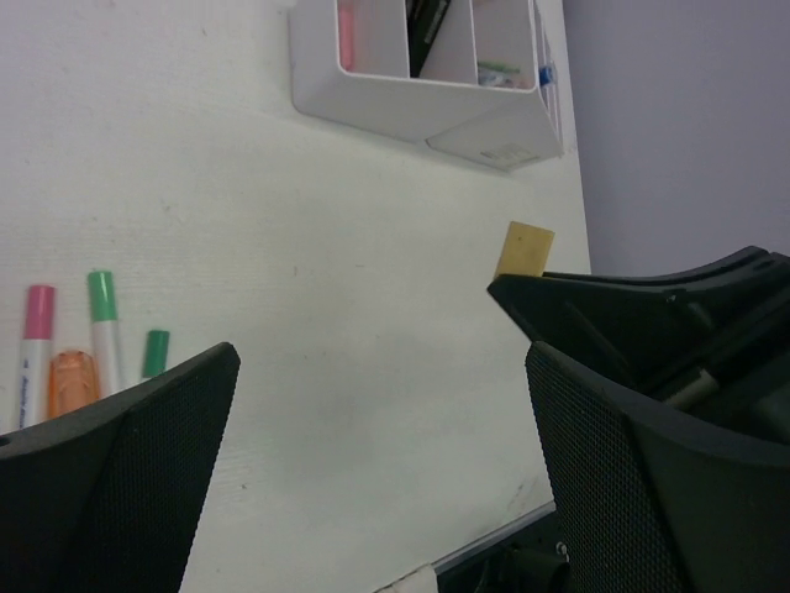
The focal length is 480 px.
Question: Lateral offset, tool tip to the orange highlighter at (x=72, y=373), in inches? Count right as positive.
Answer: -7.1

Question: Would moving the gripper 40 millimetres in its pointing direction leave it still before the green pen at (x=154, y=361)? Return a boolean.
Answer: true

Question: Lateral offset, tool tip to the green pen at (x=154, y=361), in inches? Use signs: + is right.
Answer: -5.8

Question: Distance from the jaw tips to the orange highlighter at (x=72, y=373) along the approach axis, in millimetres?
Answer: 70

